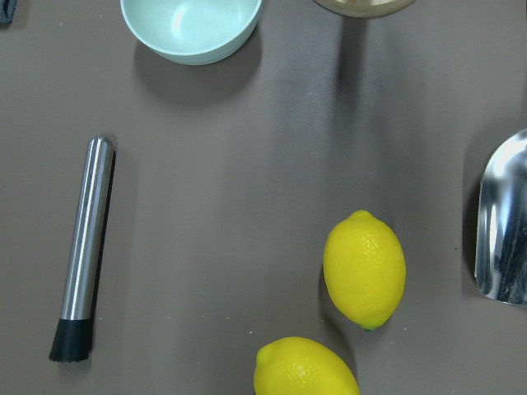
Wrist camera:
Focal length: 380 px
the lemon at pixel x=365, y=267_width:
7 cm
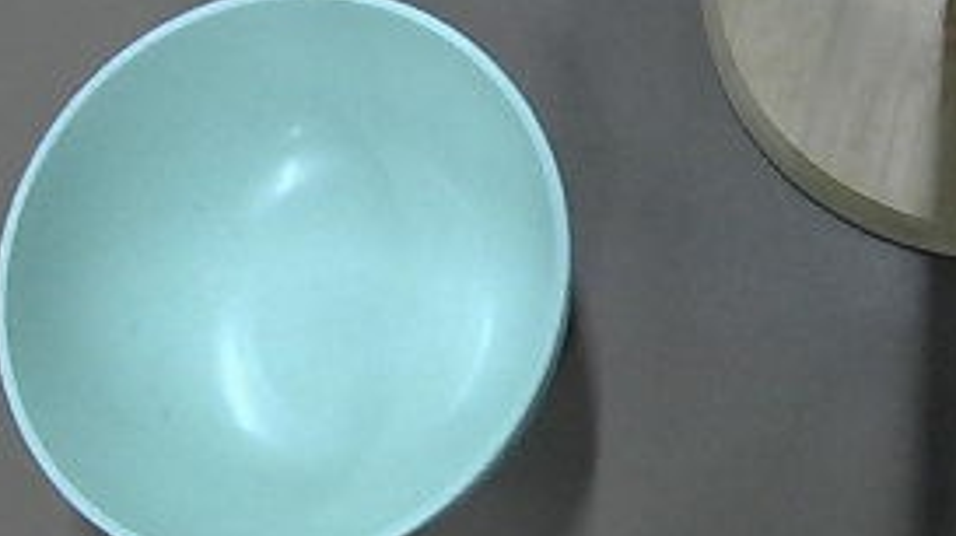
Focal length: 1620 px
the pale green bowl_width:
13 cm
